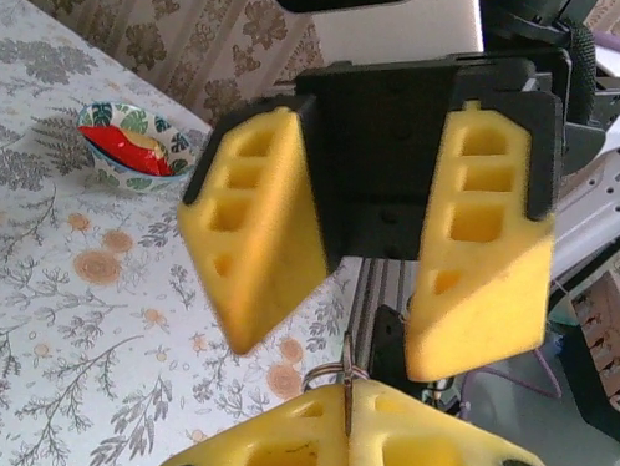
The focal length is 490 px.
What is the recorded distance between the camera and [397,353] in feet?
1.763

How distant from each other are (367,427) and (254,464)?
0.058 ft

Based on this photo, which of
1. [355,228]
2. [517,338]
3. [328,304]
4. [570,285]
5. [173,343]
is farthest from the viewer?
[570,285]

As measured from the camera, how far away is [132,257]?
0.480 metres

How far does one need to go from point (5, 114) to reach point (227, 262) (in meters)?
0.525

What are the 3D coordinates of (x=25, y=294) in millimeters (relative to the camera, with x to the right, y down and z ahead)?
(-224, 49, 394)

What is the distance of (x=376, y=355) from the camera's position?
556 mm

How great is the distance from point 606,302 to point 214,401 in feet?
2.126

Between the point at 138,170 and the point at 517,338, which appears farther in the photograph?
the point at 138,170

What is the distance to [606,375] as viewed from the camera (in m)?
0.669

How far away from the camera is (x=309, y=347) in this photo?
0.521 m

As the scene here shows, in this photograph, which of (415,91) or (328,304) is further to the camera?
(328,304)

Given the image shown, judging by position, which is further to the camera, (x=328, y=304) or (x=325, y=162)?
(x=328, y=304)

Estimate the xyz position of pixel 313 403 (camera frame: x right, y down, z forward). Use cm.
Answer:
(0.1, 2.9, 8.3)

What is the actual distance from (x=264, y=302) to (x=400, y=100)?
73mm

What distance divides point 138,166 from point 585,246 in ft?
1.421

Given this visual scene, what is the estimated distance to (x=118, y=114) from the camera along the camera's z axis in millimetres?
550

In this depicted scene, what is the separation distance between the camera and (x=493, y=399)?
24.83 inches

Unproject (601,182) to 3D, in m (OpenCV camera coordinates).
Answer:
(0.265, -0.046, 0.422)

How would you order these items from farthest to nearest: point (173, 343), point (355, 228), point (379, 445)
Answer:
point (173, 343), point (355, 228), point (379, 445)

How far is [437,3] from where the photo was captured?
0.138 m

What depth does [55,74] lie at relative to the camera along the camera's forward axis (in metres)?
0.619
